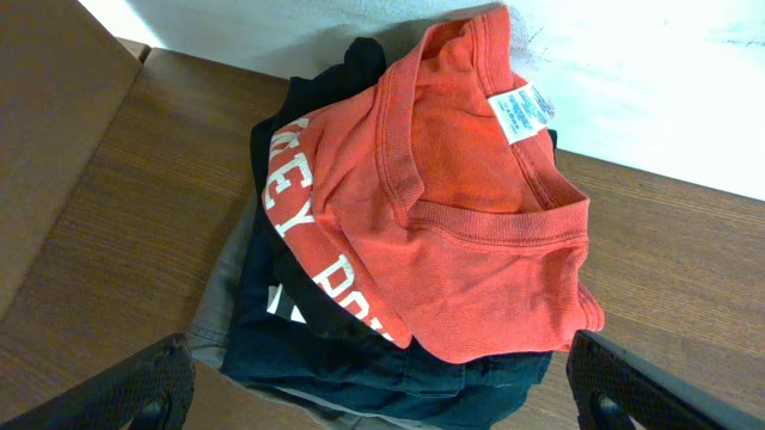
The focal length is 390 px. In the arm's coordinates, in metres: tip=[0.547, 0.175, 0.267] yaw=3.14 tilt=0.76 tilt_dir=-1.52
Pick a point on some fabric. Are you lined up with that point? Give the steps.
Fabric: pixel (428, 214)
Spot straight below the gripper: (394, 342)
Offset right in the picture ≈ 0.020 m
Offset up in the picture ≈ 0.071 m
Picture right, in the arm's axes = (cos(yaw), sin(yaw)) = (cos(3.14), sin(3.14)) = (-1.000, 0.002)
Picture up, in the arm's axes = (-sin(yaw), cos(yaw)) = (-0.002, -1.000)
Move = offset right × picture right + offset up × picture up = 0.020 × (-1.000, 0.002) + 0.071 × (-0.002, -1.000) = (-0.020, -0.071) m
Target = tip + move = (0.547, 0.175) + (-0.020, -0.071) = (0.527, 0.104) m
Length of the move = √((-0.020)² + (-0.071)²) = 0.074 m
Lined up (within 0.02 m)? 0.074 ≥ 0.02, so no
